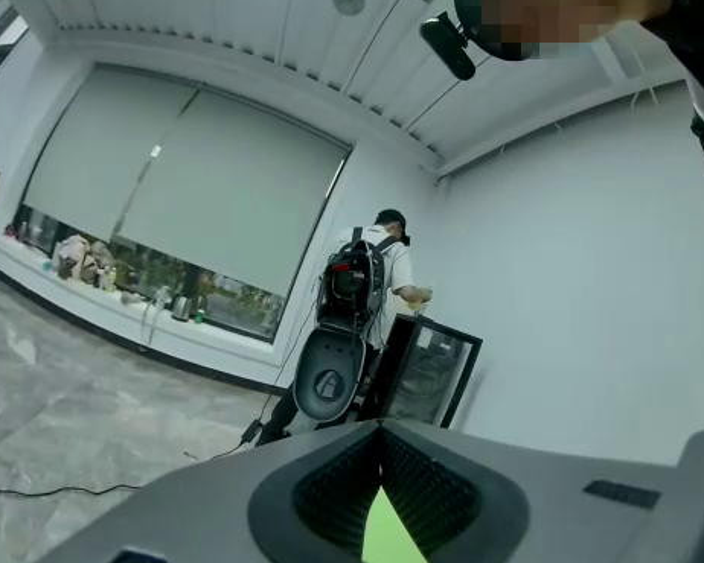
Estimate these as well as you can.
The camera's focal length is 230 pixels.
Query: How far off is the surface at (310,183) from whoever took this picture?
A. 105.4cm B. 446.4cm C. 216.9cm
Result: C. 216.9cm
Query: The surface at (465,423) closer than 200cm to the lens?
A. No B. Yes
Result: B. Yes
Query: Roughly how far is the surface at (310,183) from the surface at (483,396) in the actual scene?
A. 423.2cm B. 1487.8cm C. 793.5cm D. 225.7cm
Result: D. 225.7cm
